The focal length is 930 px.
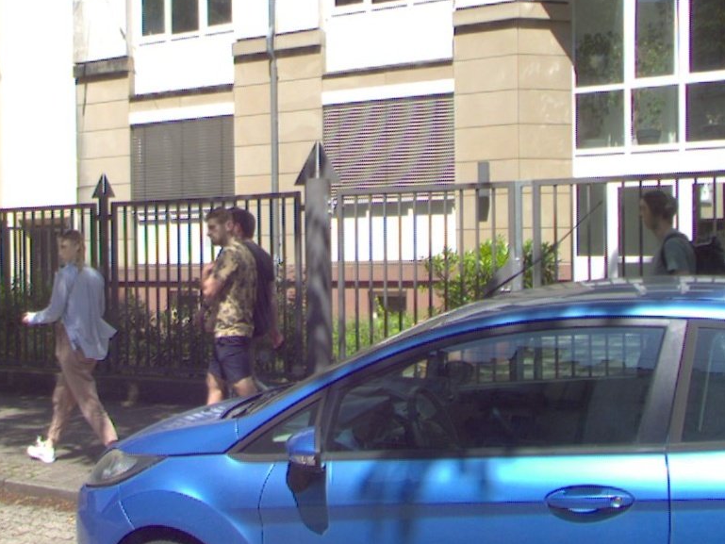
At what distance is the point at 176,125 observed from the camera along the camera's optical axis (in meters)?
16.0

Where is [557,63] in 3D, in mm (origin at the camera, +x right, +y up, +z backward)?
(2771, 2913, -13992)

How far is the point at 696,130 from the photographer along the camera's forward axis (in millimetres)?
15819

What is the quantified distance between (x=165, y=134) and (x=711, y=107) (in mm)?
9291

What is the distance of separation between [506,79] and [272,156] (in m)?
3.87

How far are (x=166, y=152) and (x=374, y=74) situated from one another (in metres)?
4.06

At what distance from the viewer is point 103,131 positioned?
16.5 meters

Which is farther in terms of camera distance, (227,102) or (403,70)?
(227,102)

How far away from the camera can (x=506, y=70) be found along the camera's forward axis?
13826 mm

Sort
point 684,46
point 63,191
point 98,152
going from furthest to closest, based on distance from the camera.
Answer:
point 63,191 > point 98,152 > point 684,46

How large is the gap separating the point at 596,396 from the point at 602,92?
34.3ft

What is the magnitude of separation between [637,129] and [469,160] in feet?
9.38

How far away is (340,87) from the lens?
1480cm

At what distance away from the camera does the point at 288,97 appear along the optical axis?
1510 cm

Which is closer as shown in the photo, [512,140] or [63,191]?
[512,140]

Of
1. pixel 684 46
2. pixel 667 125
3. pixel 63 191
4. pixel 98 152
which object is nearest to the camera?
pixel 684 46

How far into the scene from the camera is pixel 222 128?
1564cm

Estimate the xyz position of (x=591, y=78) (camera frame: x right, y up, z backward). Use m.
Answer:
(3.36, 2.79, -14.50)

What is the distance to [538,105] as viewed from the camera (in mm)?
13865

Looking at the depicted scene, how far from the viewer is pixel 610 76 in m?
14.4

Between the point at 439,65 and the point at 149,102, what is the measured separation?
5266mm

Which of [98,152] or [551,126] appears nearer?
[551,126]

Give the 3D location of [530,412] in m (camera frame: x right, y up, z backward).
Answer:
(0.75, -0.61, -4.37)
